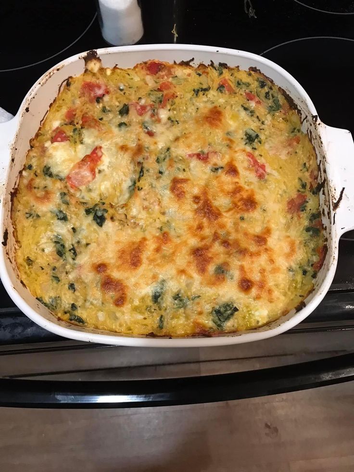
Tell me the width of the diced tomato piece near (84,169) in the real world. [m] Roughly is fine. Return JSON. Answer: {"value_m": 0.02}
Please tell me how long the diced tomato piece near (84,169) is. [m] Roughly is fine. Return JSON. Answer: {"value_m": 0.04}
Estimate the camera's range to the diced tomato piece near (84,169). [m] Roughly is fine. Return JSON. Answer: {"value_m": 0.41}
